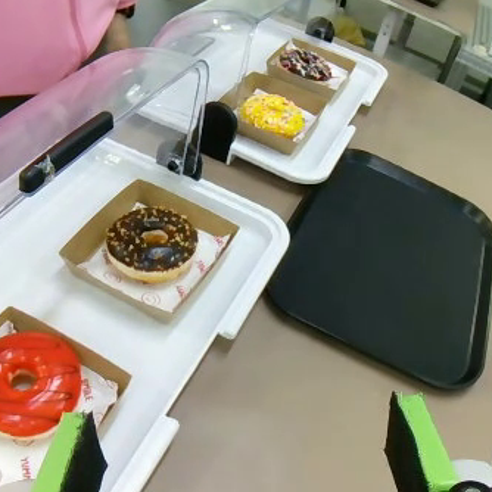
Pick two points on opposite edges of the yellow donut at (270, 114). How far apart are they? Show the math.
Physical span: about 9.1 cm
Opposite edges: (243, 103), (304, 123)
Apparent span = sqrt((304 - 243)^2 + (123 - 103)^2) = 64 px
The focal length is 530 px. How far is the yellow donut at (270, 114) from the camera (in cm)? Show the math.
Depth = focal length * physical span / apparent span = 530 * 9.1 / 64 = 75.4 cm
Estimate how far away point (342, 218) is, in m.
0.663
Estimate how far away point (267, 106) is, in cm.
74.7
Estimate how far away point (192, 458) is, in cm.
42.1
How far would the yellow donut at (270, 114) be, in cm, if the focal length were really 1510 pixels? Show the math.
Depth = focal length * physical span / apparent span = 1510 * 9.1 / 64 = 214.7 cm
